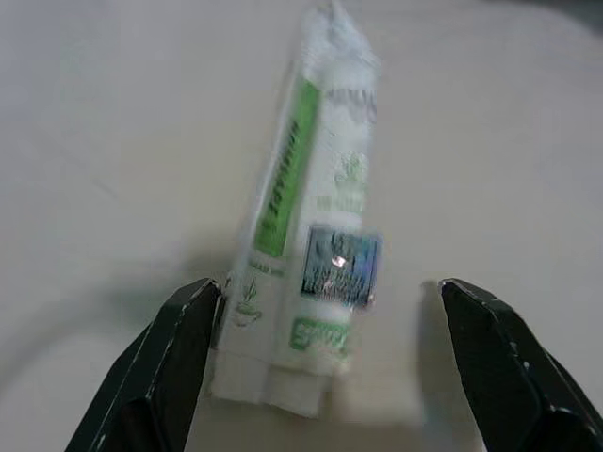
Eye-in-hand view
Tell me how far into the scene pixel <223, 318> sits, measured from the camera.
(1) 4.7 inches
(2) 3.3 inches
1
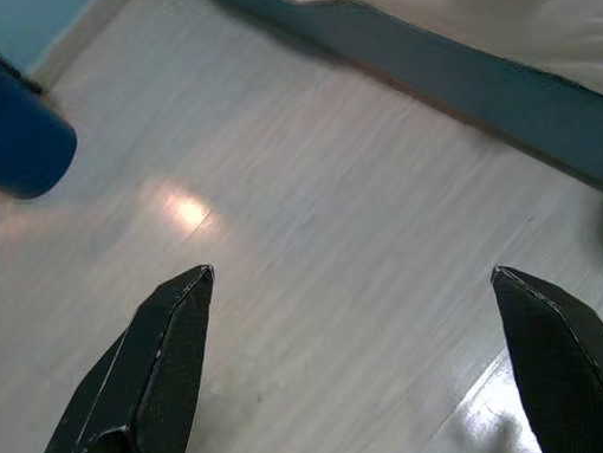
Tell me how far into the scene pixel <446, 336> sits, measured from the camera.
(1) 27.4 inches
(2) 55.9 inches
1
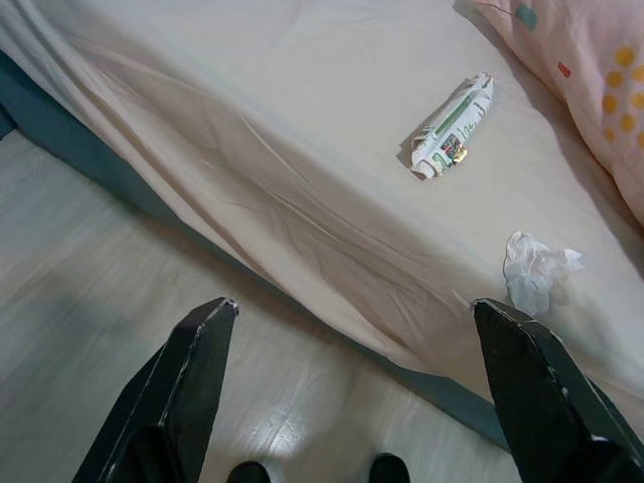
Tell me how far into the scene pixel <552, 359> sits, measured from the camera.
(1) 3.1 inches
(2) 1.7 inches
1
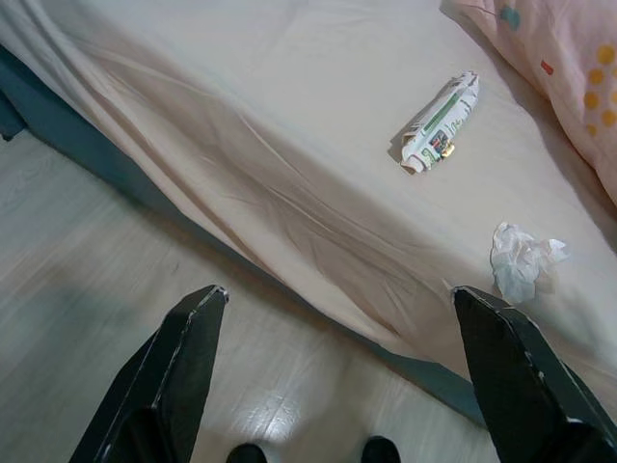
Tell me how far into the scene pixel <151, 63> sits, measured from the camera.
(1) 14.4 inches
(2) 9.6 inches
1
